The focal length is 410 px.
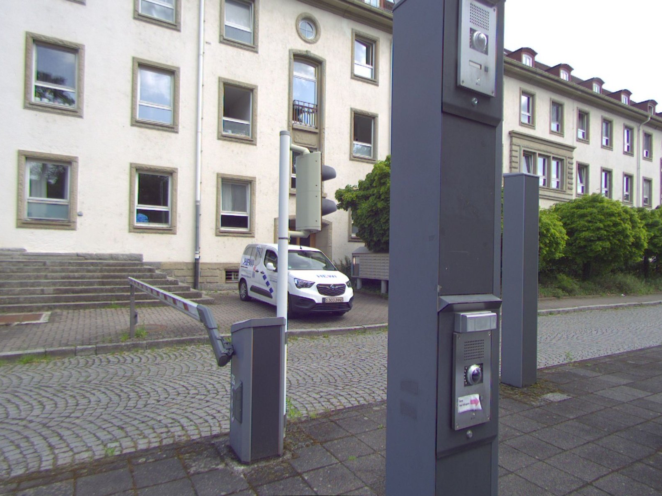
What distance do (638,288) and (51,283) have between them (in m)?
24.7

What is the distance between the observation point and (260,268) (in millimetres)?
11319

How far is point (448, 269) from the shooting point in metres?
19.7

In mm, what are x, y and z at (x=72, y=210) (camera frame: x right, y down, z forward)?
(-8202, -1159, 12665)

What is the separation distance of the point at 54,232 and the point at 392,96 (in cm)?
1423

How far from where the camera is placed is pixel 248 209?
622 inches

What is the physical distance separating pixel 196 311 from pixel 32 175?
7790mm

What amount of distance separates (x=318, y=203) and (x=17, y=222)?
507 inches

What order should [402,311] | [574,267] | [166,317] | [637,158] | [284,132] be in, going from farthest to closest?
1. [637,158]
2. [574,267]
3. [402,311]
4. [166,317]
5. [284,132]

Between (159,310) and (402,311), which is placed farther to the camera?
(402,311)

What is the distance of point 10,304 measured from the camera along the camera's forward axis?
905cm

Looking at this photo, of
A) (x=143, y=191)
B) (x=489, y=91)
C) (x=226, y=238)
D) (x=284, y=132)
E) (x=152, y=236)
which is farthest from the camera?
(x=143, y=191)

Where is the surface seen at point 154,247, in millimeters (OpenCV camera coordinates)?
(-6149, -3, 13963)

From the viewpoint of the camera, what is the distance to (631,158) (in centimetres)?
3149

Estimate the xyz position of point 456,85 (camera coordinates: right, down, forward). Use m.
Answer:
(0.37, -0.46, 1.21)

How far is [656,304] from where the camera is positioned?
15119mm

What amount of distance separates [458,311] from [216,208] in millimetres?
9103

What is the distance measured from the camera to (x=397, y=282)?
15.9 m

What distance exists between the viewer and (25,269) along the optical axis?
10348mm

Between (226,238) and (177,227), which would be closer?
(177,227)

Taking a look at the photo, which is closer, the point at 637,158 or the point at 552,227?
the point at 552,227

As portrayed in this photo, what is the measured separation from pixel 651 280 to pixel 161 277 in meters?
24.5

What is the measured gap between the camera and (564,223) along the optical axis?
1916cm
